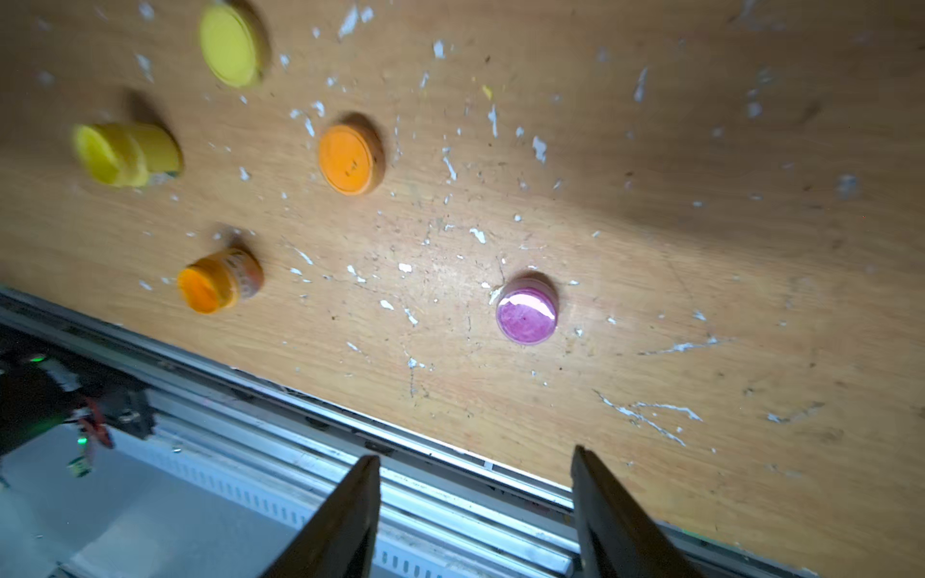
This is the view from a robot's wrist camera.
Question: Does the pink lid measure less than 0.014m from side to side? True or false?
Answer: false

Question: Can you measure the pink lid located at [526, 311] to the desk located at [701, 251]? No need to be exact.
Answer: approximately 0.08m

